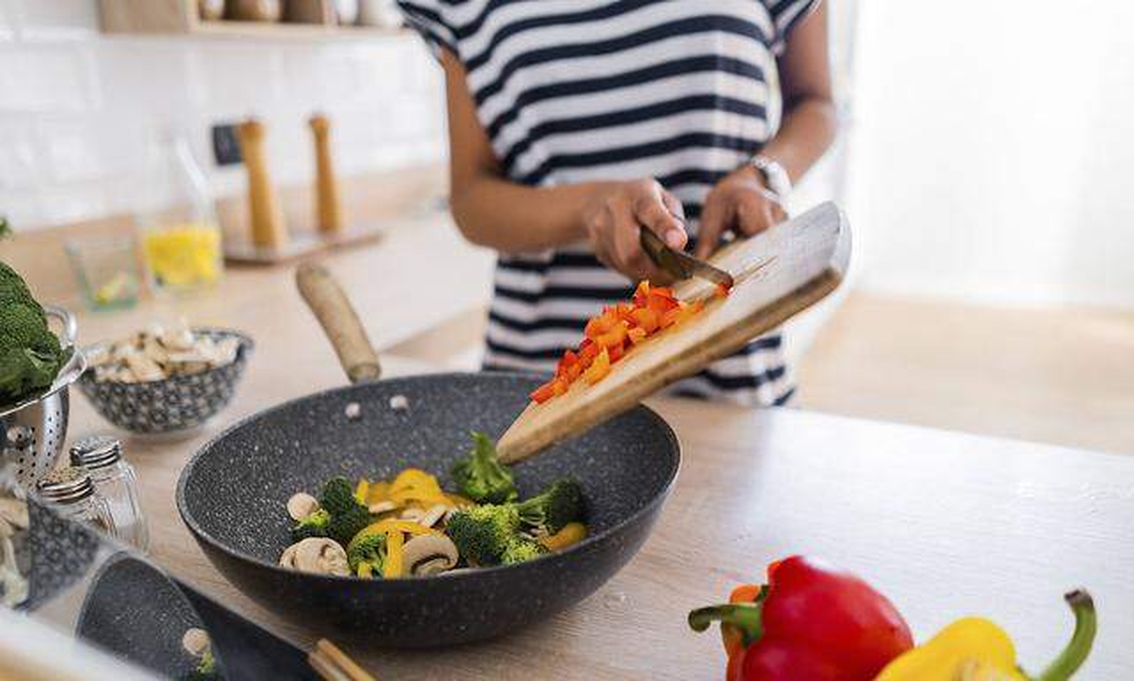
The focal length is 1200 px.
depth reading for the glass jar at (178,222): 1609mm
which farther the bowl of sliced mushrooms at (165,376) vs the wooden pepper mill at (261,188): the wooden pepper mill
the patterned ceramic bowl at (170,394) depth: 935mm
the point at (892,571) distance from lens: 771mm
